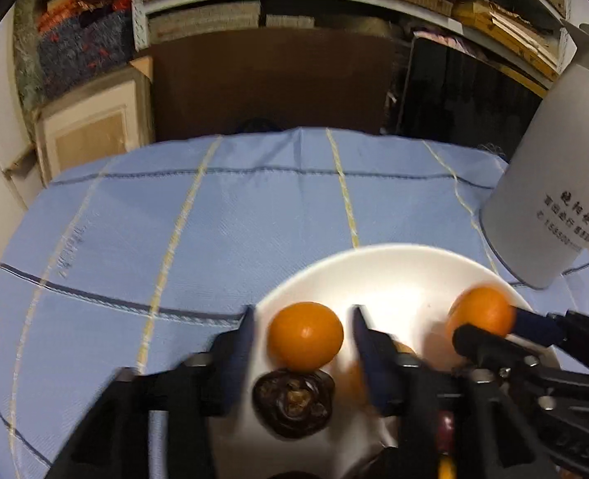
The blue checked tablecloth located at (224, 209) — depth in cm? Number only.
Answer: 22.8
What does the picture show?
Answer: A black gripper reaches over a white plate of round fruit on a blue tablecloth with yellow and dark lines, with a pale cylindrical container at the right.
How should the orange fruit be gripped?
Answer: Close the gripper gently around its sides so the fruit isn't squashed.
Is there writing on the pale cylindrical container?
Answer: Yes, dark printed characters.
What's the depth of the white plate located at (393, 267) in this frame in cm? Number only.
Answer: 16.2
